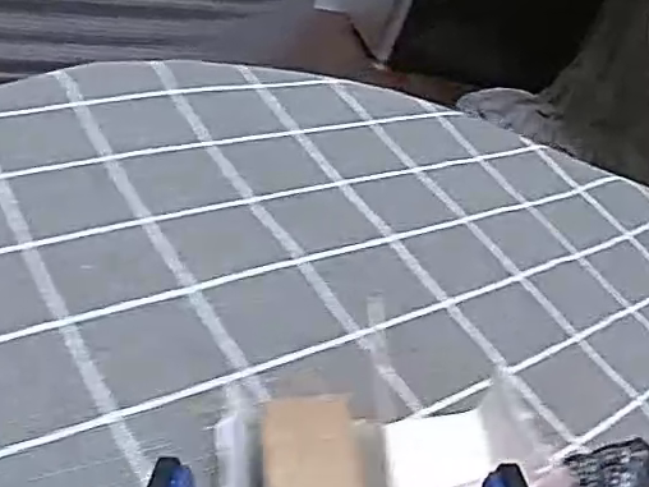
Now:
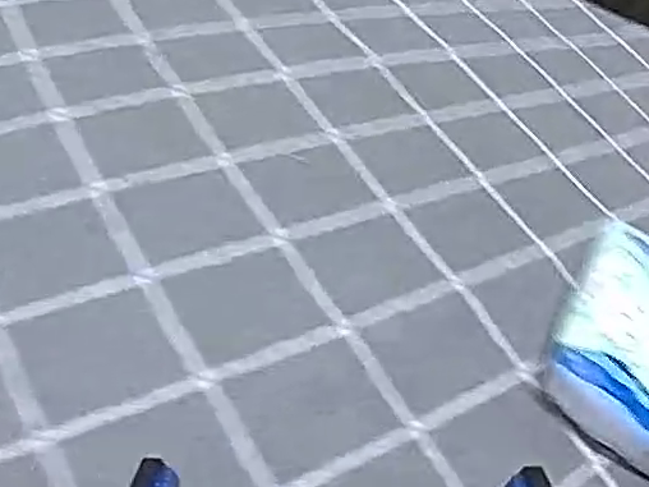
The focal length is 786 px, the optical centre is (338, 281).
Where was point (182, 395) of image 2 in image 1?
out of view
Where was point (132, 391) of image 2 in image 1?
out of view
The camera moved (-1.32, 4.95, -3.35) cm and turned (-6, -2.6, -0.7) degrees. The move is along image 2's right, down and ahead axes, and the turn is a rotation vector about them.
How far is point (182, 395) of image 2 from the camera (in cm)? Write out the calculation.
Match in image 1: out of view, so can't triangulate
Estimated depth ≈ 17.6 cm
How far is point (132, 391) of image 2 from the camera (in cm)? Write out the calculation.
Match in image 1: out of view, so can't triangulate
Estimated depth ≈ 17.2 cm
